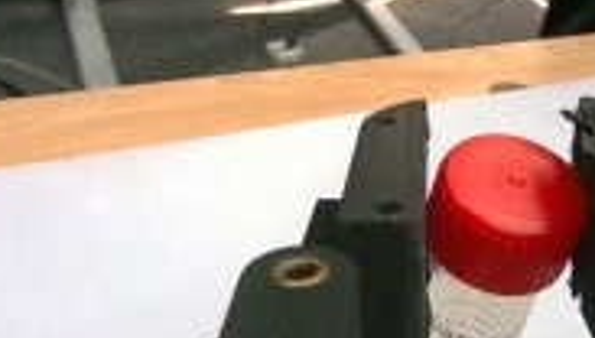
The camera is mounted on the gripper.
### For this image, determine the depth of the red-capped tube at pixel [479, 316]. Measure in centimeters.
9.9 cm.

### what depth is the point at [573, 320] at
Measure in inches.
14.6 in.

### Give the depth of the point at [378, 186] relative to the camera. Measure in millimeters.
82 mm.

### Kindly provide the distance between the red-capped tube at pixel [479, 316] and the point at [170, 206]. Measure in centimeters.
33.4 cm.

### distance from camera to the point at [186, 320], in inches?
14.2 in.

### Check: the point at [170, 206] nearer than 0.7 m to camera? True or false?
True.

